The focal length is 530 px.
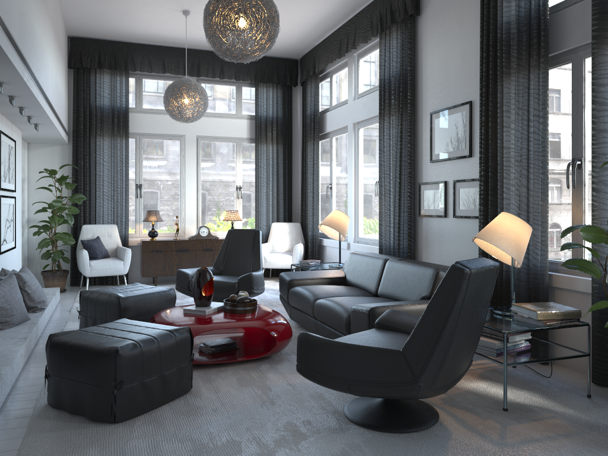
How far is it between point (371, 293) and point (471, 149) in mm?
1452

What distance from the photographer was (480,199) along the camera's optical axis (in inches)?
162

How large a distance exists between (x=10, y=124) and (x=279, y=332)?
11.6 ft

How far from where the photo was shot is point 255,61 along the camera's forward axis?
7.73 meters

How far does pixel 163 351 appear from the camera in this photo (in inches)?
109

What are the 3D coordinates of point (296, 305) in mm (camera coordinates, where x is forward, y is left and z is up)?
(4507, 64, -845)

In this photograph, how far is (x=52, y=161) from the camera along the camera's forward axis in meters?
6.95

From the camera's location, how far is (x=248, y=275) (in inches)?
191

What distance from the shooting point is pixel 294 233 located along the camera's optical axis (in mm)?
7692

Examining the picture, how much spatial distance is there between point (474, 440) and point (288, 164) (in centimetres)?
598

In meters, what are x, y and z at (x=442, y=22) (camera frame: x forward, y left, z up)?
(4.73, -1.25, 1.66)

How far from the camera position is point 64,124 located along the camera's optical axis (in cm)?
645

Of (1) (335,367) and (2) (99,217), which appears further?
(2) (99,217)

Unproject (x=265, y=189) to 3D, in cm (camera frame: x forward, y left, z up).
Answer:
(784, 58, 27)

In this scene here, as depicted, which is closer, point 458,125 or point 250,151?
point 458,125

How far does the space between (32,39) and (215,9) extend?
1.52 meters

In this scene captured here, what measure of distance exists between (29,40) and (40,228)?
336 centimetres

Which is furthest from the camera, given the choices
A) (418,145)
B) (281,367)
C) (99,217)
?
(99,217)

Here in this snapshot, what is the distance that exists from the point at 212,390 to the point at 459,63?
130 inches

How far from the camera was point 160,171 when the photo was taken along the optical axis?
7.45m

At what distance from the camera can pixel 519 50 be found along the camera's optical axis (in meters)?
3.68

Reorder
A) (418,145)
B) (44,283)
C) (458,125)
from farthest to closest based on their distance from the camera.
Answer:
(44,283) → (418,145) → (458,125)

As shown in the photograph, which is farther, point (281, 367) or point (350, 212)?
point (350, 212)
